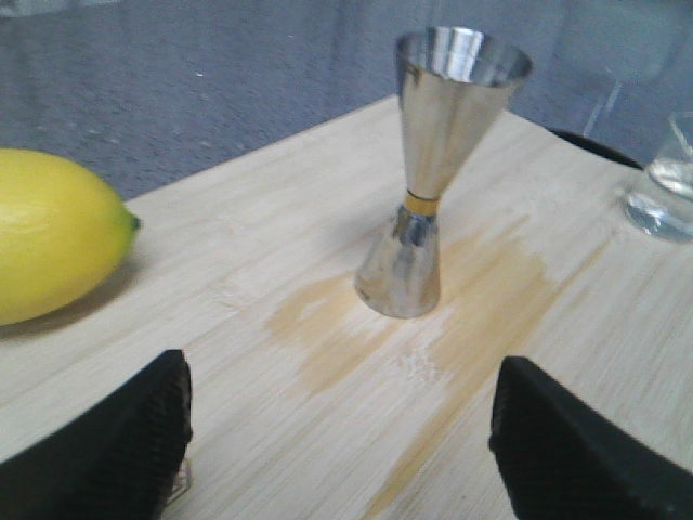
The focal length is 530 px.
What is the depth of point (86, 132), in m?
0.36
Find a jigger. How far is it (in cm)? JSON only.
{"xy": [448, 103], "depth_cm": 16.9}
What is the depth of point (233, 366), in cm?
21.0
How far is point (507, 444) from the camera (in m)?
0.11
